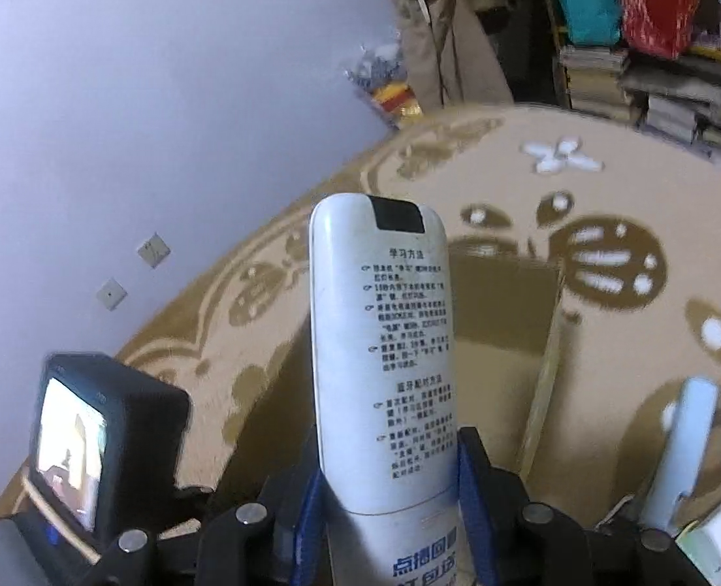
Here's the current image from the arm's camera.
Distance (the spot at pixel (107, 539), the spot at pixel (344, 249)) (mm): 113
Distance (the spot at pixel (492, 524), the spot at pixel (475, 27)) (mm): 1245
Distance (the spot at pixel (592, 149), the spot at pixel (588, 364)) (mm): 306
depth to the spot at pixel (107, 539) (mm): 89
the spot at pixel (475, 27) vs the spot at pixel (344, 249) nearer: spot at pixel (344, 249)
